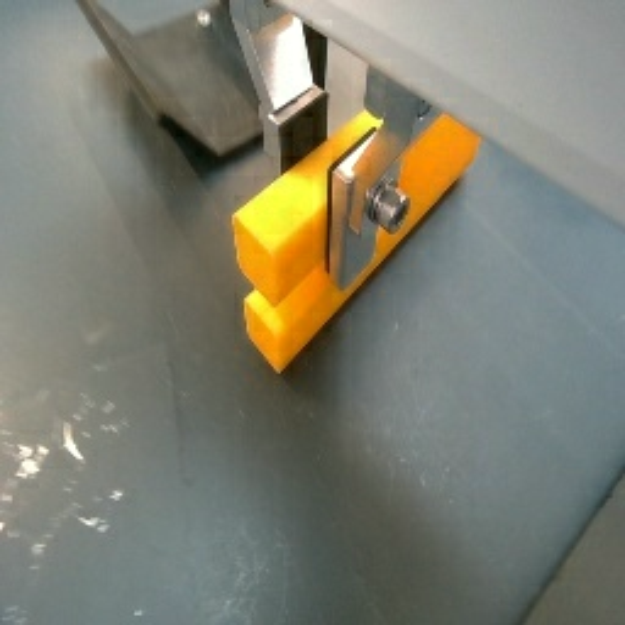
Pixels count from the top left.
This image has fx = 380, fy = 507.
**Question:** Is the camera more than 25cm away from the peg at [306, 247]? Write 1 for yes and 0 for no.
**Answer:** 0

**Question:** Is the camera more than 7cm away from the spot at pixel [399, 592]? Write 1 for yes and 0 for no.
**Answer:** 1

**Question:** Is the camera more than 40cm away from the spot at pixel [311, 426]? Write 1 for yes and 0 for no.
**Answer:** 0

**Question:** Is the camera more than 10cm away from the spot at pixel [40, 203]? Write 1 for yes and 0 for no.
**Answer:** 1

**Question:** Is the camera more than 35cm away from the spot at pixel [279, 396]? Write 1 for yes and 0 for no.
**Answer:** 0

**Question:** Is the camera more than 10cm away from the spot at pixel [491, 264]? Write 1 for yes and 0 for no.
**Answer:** 1

